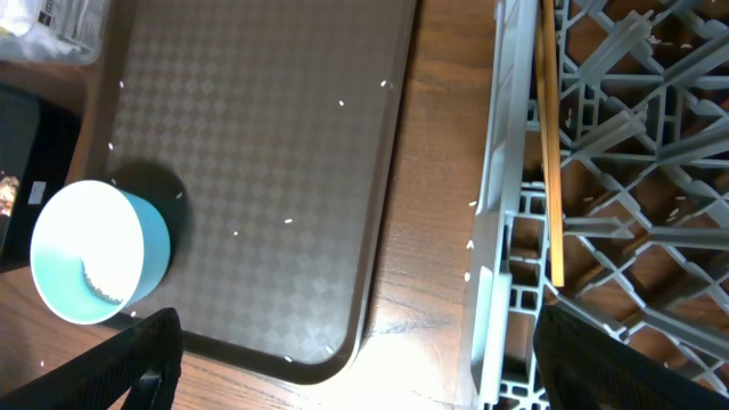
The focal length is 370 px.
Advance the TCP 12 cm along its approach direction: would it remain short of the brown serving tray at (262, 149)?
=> yes
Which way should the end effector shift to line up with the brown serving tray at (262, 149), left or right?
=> left
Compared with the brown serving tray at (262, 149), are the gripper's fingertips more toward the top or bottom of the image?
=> bottom
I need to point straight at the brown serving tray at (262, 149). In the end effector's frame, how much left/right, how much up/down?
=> left: 8.9 cm / down: 2.2 cm
